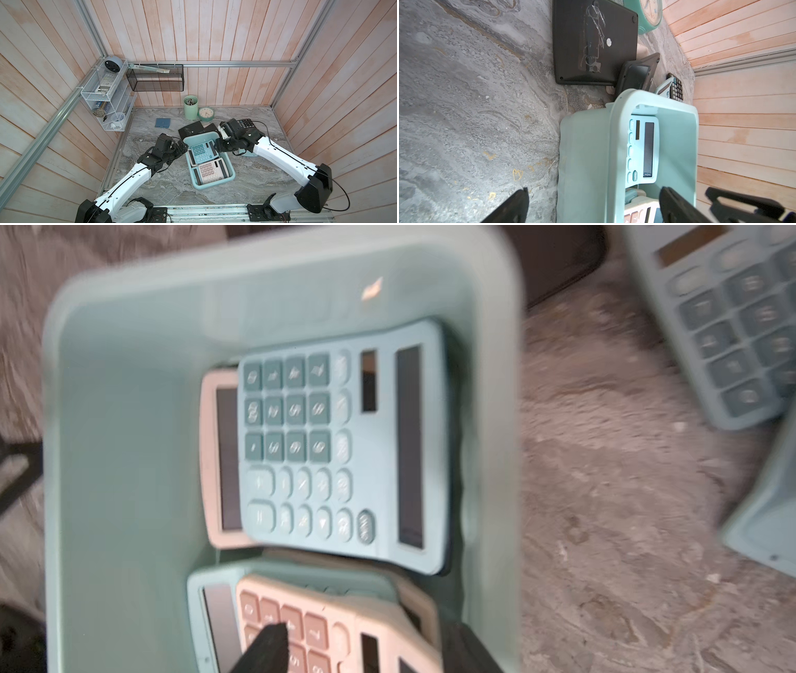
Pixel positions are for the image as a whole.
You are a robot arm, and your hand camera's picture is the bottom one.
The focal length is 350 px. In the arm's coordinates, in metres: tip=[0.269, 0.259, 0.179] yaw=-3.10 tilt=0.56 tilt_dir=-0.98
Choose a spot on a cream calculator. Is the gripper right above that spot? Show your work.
Cream calculator: pixel (219, 458)
Where the gripper would land: (424, 547)
Error right in the picture ≈ -0.136 m
Error up in the picture ≈ 0.042 m
Picture right, in the arm's axes = (cos(yaw), sin(yaw)) = (cos(-3.10), sin(-3.10)) = (-0.999, -0.042)
Picture up, in the arm's axes = (-sin(yaw), cos(yaw)) = (0.042, -0.999)
Move = error right · picture right + error up · picture up = -0.136 · (-0.999, -0.042) + 0.042 · (0.042, -0.999) = (0.138, -0.036) m
Goal = tip + move = (0.269, 0.259) + (0.138, -0.036) = (0.407, 0.223) m
Length of the move = √(0.138² + (-0.036)²) = 0.143 m
Lined up (within 0.02 m)? 0.143 ≥ 0.02, so no
